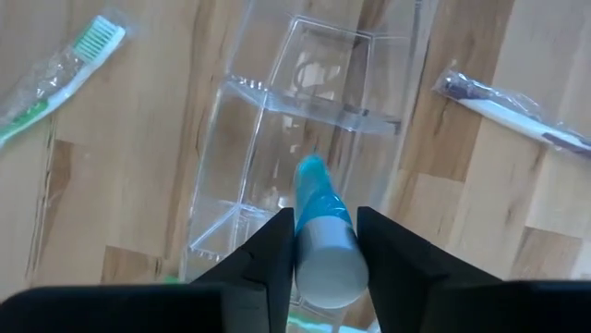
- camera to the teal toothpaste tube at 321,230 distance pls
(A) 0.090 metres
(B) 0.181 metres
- A
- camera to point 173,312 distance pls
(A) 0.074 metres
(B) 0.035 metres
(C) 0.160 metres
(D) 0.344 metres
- B
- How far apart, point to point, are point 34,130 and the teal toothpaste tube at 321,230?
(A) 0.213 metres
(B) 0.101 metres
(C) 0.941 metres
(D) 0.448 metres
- A
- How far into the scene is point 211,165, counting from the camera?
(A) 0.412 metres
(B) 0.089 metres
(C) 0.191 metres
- C
